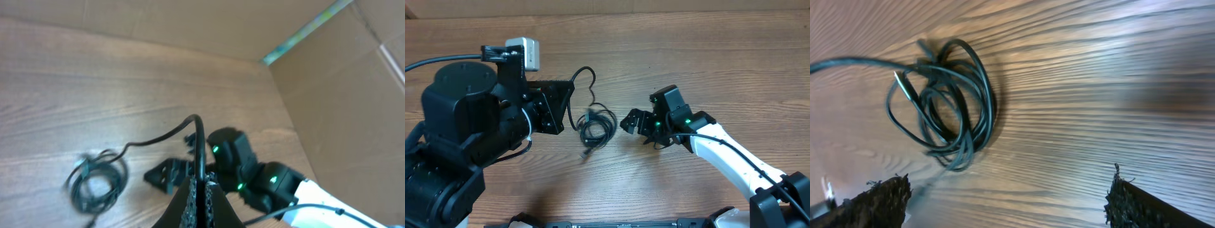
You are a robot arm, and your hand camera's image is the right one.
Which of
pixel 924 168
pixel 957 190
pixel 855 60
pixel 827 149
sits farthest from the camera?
pixel 827 149

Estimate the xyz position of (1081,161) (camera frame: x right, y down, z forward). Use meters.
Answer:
(0.054, 0.038, 0.157)

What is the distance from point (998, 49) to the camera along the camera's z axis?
0.174m

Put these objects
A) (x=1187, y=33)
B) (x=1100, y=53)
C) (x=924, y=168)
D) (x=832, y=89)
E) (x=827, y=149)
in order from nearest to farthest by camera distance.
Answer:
(x=1187, y=33) < (x=1100, y=53) < (x=924, y=168) < (x=832, y=89) < (x=827, y=149)

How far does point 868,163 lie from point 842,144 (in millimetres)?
136

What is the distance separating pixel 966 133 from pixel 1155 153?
154mm

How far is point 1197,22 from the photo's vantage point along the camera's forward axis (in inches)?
4.07

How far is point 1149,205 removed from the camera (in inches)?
2.73

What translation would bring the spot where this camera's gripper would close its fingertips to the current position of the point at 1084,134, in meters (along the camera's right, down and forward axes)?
(0.055, -0.018, 0.056)

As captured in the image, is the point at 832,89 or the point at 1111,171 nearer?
the point at 1111,171

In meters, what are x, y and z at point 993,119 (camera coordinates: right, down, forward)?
(-0.016, 0.006, 0.194)

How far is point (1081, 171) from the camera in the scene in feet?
0.522

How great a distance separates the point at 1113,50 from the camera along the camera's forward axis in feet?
0.417

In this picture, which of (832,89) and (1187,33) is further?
(832,89)

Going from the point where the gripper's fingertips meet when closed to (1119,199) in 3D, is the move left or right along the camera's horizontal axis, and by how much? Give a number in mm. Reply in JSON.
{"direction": "right", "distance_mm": 47}

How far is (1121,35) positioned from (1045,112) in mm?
73

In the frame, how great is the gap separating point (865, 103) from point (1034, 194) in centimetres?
33.5

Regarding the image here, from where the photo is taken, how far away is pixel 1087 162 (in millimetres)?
155

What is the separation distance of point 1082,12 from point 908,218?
1.392ft

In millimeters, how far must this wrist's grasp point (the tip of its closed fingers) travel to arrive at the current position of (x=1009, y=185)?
119

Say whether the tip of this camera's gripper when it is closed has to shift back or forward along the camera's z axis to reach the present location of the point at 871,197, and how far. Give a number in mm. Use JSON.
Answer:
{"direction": "back", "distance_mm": 25}

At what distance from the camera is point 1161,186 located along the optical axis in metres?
0.131

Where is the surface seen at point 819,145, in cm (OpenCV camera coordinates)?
(-58.5, 10.1, 62.4)

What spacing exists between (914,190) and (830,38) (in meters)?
0.317

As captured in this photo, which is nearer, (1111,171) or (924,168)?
(1111,171)

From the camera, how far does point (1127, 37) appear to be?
0.121m

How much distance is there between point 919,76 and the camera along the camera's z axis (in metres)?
0.246
